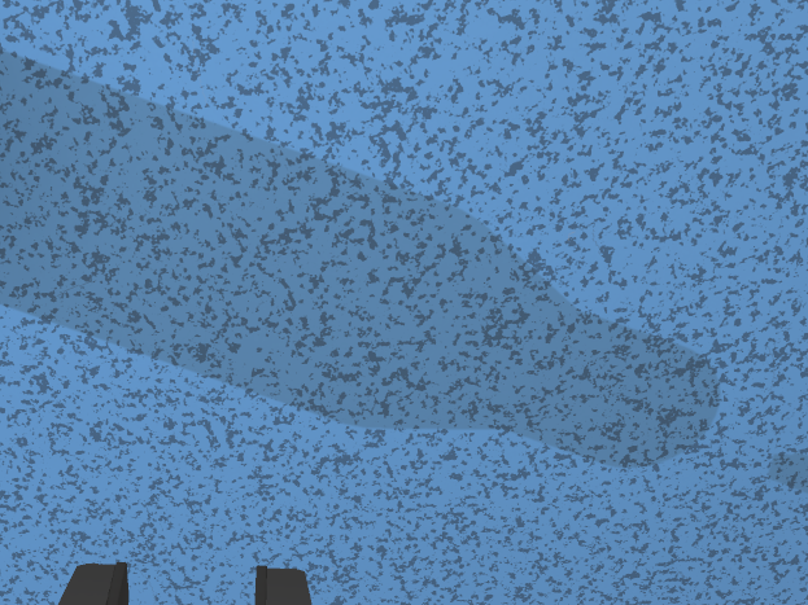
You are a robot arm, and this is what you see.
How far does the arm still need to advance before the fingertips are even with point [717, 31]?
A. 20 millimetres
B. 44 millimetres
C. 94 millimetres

C

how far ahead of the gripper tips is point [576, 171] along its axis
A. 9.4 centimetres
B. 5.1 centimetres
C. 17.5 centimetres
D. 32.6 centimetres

A

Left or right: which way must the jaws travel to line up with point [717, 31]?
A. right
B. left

A

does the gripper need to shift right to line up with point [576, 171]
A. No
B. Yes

B

